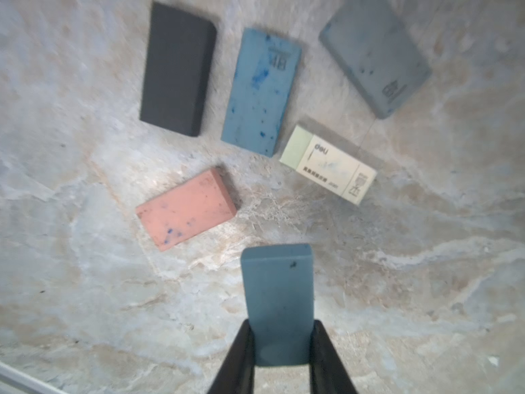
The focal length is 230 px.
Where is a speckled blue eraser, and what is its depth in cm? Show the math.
Position in the image: (260, 91)
Edge pixels: (232, 83), (288, 99)
Span in pixels = √((288 − 232)² + (99 − 83)²) = 58 px
True span ≈ 2.5 cm
Depth = focal length × true span / span in pixels = 230 × 2.5 / 58 = 9.9 cm
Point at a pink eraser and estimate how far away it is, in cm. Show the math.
Position in the image: (185, 209)
Edge pixels: (146, 230), (229, 189)
Span in pixels = √((229 − 146)² + (230 − 189)²) = 93 px
True span ≈ 4.6 cm
Depth = focal length × true span / span in pixels = 230 × 4.6 / 93 = 11.4 cm
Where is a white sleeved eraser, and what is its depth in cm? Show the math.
Position in the image: (327, 165)
Edge pixels: (287, 142), (368, 189)
Span in pixels = √((368 − 287)² + (189 − 142)²) = 94 px
True span ≈ 4.2 cm
Depth = focal length × true span / span in pixels = 230 × 4.2 / 94 = 10.3 cm
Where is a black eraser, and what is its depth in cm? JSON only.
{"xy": [178, 68], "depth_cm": 9.6}
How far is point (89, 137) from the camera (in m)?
0.113
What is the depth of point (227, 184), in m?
0.118
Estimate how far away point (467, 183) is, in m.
0.115
